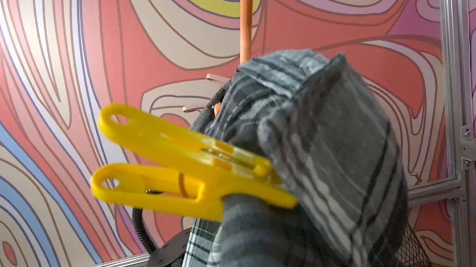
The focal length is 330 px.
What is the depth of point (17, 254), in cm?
64.3
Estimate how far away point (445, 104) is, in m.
0.702
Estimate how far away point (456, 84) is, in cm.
67.5
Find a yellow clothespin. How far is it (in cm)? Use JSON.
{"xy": [210, 170], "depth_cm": 8.8}
